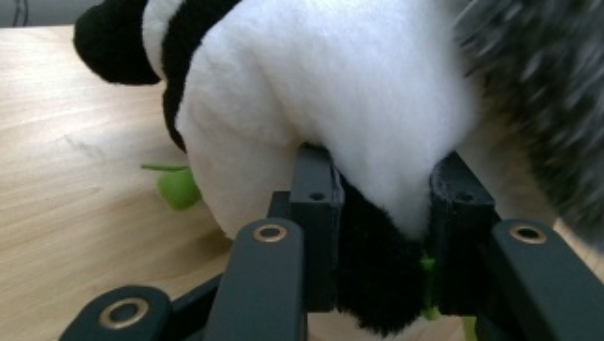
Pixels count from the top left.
**Tell me the distance between the camera and the surface at (331, 296). In inches, please. Just the number.**
3.1

**Please compare the surface at (332, 92) and the surface at (34, 207) and say which is nearer to the camera.**
surface at (332, 92)

**depth of the panda at pixel (347, 109)
In inches, please. Just the number.**
3.2

**How far is the surface at (404, 126) from me, looking through this camera? In inches, please. Just the number.**
3.2

**Give the depth of the surface at (404, 207) relative to the camera. In inches, please. Just the number.**
3.3

**Give me the depth of the surface at (310, 51). In inches, please. Just the number.**
3.2

**does the camera sit more than 5 inches from the surface at (456, 218)**
no

